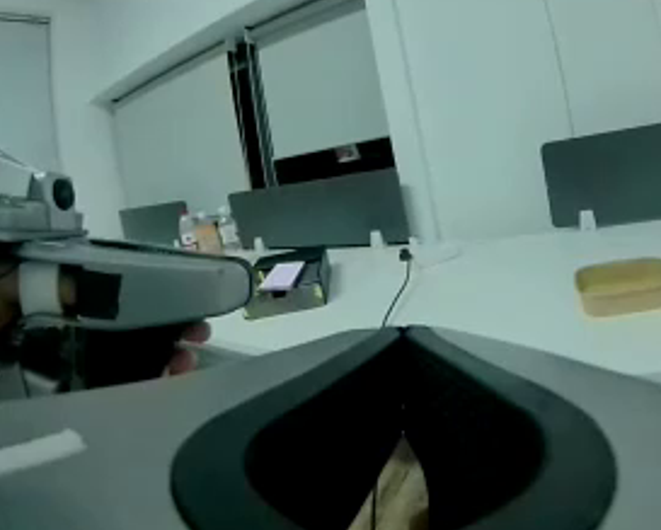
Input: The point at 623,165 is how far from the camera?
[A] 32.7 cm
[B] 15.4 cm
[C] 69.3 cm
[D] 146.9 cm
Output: [C] 69.3 cm
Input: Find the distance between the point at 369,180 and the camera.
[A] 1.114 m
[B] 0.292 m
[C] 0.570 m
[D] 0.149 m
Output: [A] 1.114 m
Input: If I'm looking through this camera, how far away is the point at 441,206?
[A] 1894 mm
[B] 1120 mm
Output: [B] 1120 mm
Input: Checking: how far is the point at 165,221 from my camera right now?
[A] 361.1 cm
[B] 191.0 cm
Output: [B] 191.0 cm
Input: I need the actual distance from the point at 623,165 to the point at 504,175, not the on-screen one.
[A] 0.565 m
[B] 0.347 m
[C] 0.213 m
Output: [B] 0.347 m
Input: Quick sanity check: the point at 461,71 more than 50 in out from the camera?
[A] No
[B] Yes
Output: [A] No
